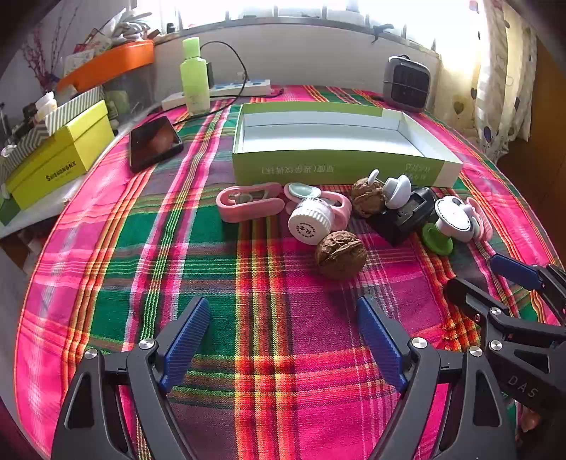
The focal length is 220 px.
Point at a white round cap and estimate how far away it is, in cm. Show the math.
Pixel: (311, 219)
Endpoints: (296, 239), (327, 203)
Span in pixels = √((327 − 296)² + (239 − 203)²) = 48 px
Physical span ≈ 3.0 cm
Distance = focal length × physical span ÷ span in pixels = 220 × 3.0 ÷ 48 = 13.8 cm
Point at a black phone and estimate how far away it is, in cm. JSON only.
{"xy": [154, 141], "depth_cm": 24.3}
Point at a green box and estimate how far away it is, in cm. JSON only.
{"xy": [307, 142], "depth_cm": 23.4}
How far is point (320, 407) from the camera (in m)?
0.083
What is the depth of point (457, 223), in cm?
11.7
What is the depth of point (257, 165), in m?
0.162
